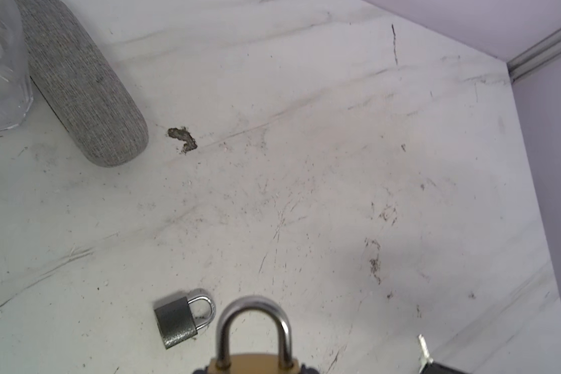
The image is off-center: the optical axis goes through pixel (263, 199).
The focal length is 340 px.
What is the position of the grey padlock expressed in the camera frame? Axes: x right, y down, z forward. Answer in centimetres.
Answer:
(-6.4, 9.9, 28.4)
